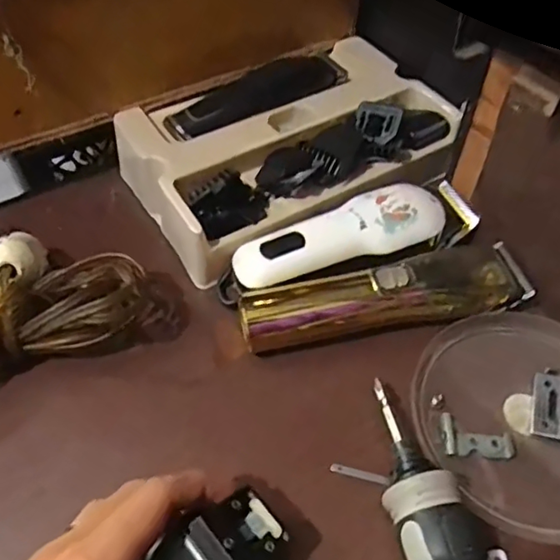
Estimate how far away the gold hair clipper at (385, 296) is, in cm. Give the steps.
Edges: (242, 326), (521, 270)
Physical size ≈ 17.9 cm
Size in the image = √((521 - 242)² + (326 - 270)²) = 285 px
Focal length ≈ 560 px
Depth = focal length × physical size / size in the image = 560 × 17.9 / 285 = 35.2 cm
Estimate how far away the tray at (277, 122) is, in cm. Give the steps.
Edges: (171, 248), (465, 105)
Physical size ≈ 24.7 cm
Size in the image = √((465 - 171)² + (248 - 105)²) = 327 px
Depth = focal length × physical size / size in the image = 560 × 24.7 / 327 = 42.3 cm
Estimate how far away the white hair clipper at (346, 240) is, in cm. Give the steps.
Edges: (218, 287), (479, 217)
Physical size ≈ 18.2 cm
Size in the image = √((479 - 218)² + (287 - 217)²) = 270 px
Depth = focal length × physical size / size in the image = 560 × 18.2 / 270 = 37.7 cm
